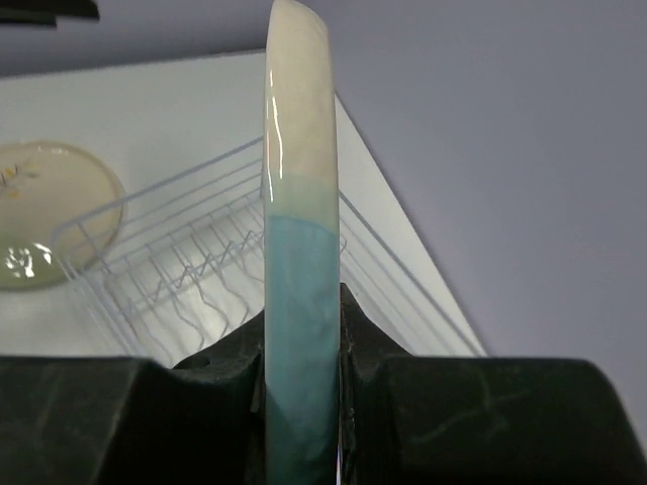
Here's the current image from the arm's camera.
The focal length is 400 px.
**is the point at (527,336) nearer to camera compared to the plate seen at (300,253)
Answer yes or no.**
No

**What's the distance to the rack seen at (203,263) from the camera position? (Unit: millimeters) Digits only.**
532

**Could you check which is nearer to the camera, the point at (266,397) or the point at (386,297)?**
point at (266,397)

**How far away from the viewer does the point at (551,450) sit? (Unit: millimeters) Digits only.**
29

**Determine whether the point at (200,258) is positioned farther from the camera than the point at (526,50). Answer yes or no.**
Yes

